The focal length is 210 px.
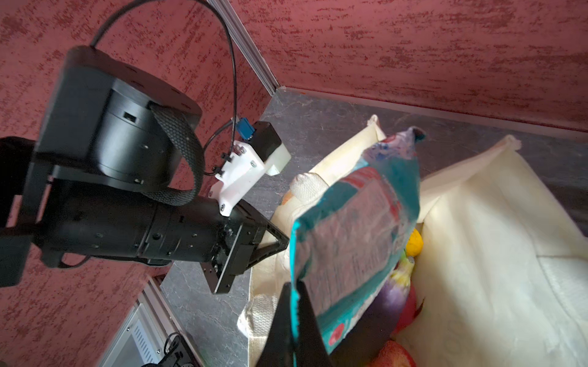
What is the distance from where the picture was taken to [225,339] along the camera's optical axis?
0.47 metres

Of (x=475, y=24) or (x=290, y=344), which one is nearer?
(x=290, y=344)

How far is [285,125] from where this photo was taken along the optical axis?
0.65 m

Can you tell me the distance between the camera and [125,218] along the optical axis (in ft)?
0.47

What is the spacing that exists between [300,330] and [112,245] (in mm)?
146

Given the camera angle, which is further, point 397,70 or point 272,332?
point 397,70

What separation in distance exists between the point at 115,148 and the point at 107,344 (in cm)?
82.3

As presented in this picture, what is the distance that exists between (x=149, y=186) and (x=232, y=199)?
0.07m

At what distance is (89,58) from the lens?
0.11m

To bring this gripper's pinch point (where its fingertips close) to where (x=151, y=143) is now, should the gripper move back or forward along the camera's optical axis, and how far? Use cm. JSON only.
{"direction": "forward", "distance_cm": 3.1}

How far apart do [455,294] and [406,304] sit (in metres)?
0.06

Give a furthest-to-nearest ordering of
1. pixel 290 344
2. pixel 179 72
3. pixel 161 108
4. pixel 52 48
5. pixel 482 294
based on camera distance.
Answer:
1. pixel 179 72
2. pixel 52 48
3. pixel 482 294
4. pixel 161 108
5. pixel 290 344

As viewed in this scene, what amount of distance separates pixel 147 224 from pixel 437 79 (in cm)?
52.8

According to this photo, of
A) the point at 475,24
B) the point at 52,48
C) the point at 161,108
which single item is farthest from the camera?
the point at 52,48

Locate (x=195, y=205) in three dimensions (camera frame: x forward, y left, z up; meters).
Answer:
(0.183, 0.085, -0.023)

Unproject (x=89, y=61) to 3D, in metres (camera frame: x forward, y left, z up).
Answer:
(0.105, 0.103, 0.056)

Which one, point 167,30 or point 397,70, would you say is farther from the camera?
point 167,30

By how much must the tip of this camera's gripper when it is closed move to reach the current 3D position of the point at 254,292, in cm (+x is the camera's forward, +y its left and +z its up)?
(14.8, 4.2, -7.5)

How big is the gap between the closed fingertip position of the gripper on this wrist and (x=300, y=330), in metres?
0.03

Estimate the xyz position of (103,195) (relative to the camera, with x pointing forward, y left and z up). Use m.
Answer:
(0.137, 0.124, -0.011)

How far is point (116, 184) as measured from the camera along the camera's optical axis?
125mm

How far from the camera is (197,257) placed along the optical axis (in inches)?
7.21

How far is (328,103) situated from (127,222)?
1.849 ft

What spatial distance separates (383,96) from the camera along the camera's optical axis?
0.53 m

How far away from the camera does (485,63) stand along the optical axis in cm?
34.6

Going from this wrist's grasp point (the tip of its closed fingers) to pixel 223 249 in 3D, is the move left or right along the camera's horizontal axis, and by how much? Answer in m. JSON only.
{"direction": "left", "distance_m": 0.059}

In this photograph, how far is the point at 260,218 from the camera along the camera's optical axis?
205mm
